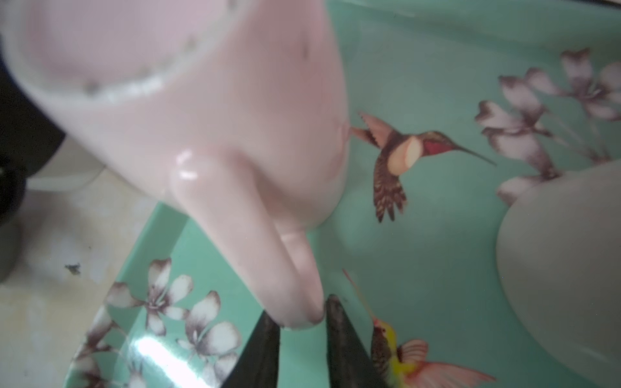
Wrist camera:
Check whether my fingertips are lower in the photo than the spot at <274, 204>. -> yes
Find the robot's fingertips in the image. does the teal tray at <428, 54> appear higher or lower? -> higher
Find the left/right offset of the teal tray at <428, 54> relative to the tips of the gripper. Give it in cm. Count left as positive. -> -8.3
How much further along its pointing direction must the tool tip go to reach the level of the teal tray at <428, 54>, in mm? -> 96
